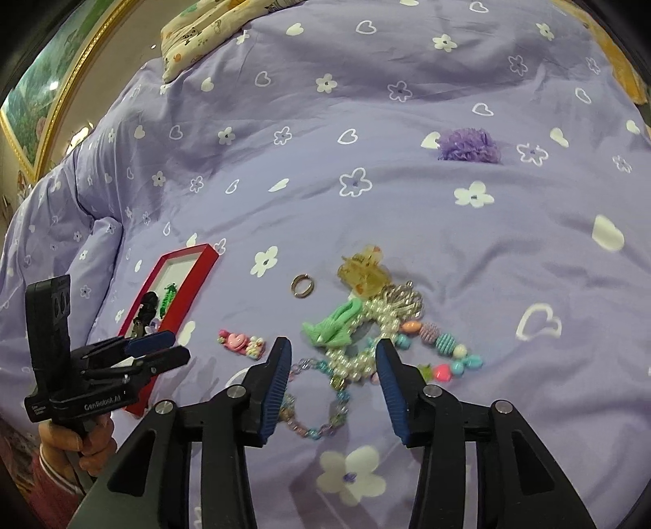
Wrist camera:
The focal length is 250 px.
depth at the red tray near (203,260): 13.7 in
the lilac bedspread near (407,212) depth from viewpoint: 9.4 in
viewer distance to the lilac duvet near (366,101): 14.7 in
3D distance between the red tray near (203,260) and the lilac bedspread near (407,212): 11.6 in
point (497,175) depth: 8.0 in
